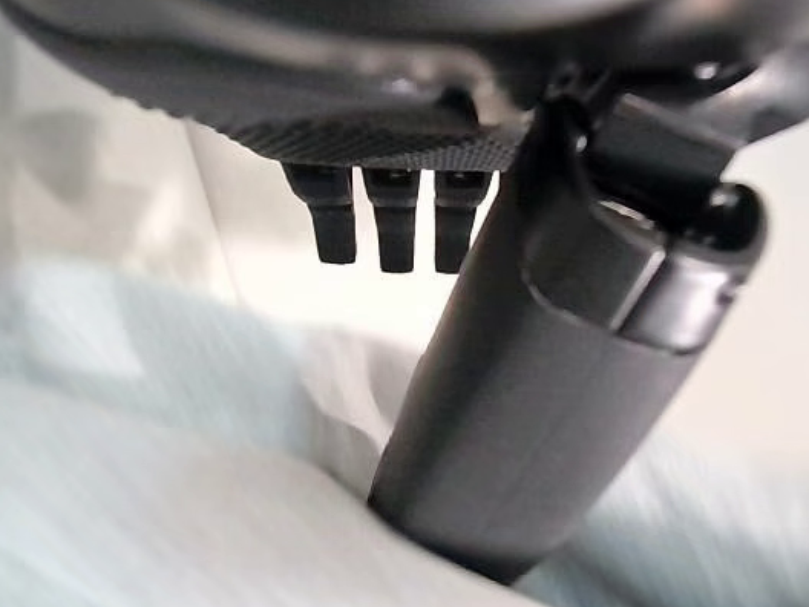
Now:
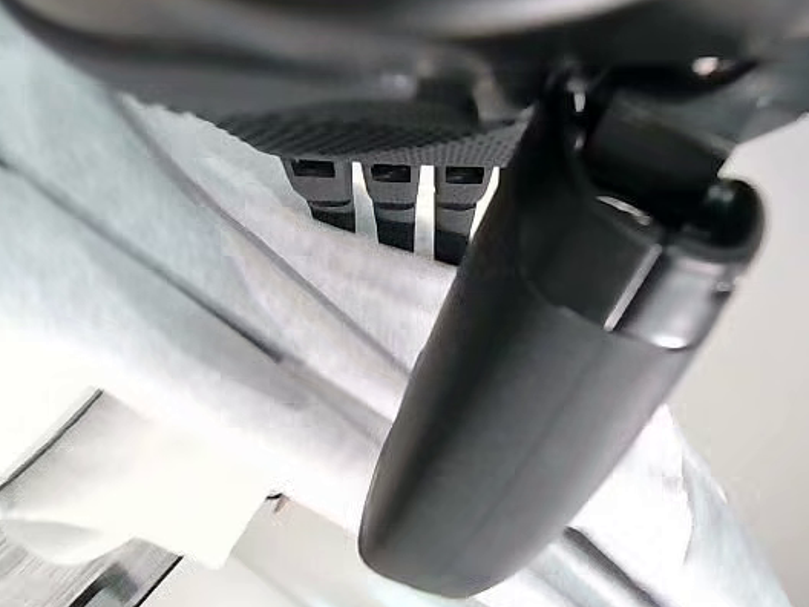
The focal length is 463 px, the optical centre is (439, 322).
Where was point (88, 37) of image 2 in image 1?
on the gripper
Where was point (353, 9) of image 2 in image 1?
on the gripper
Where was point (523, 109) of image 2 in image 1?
on the gripper
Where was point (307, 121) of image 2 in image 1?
on the gripper
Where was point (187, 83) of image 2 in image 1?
on the gripper
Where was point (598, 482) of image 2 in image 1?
on the gripper
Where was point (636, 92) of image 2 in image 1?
on the gripper
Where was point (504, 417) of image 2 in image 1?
on the gripper
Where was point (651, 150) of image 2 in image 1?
on the gripper
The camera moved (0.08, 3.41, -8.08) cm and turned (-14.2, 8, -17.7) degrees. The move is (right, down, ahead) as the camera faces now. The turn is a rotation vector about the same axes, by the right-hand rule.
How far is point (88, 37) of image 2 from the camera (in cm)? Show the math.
Same point in image 1: it moves with the camera, so can't triangulate
Depth by eye ≈ 5.6 cm
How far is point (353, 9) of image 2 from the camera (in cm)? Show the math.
Same point in image 1: it moves with the camera, so can't triangulate
Depth by eye ≈ 5.0 cm
